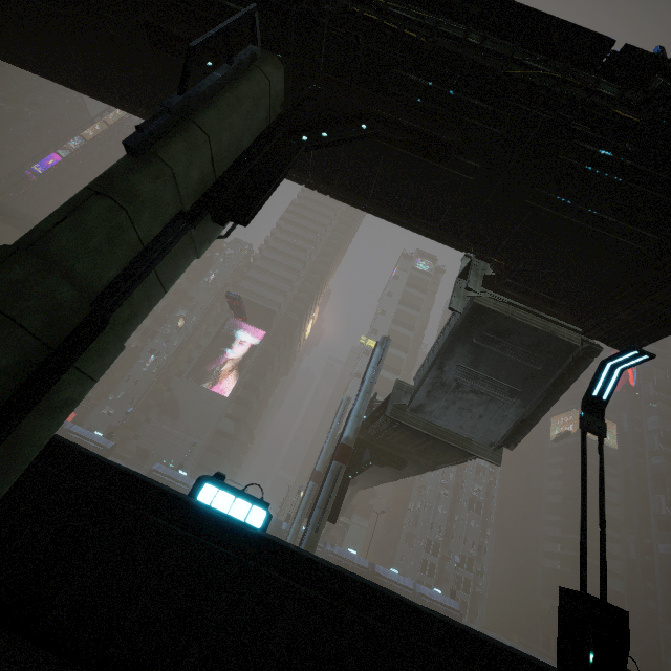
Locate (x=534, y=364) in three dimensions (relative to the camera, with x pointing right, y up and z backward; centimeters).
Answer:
(774, -112, -1306)

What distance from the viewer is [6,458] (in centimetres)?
402

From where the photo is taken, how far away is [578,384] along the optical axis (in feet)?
251

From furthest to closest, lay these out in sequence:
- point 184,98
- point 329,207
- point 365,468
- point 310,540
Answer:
point 329,207 → point 365,468 → point 310,540 → point 184,98

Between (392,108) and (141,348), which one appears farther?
(141,348)

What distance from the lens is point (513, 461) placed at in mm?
77750

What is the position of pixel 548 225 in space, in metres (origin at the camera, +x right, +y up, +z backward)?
(5.68, 2.92, -8.93)

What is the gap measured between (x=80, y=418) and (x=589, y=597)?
2657 inches

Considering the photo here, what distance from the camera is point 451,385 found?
14266mm

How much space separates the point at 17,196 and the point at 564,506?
126 metres

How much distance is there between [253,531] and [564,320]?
12.8 metres

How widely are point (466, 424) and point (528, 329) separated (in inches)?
197

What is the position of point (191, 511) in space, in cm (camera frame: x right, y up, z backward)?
(-217, -265, -505)

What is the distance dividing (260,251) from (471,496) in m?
66.9

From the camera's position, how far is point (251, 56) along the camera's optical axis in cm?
578

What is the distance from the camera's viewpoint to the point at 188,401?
2234 inches

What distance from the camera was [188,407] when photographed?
5628cm

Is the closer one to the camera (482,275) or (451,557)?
(482,275)

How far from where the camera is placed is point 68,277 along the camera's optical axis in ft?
12.6

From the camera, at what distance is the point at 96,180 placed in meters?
4.23

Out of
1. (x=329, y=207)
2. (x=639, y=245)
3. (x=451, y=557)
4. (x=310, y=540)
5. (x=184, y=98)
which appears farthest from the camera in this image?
(x=329, y=207)

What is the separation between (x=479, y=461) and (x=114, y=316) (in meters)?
69.5

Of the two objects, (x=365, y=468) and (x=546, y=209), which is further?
(x=365, y=468)
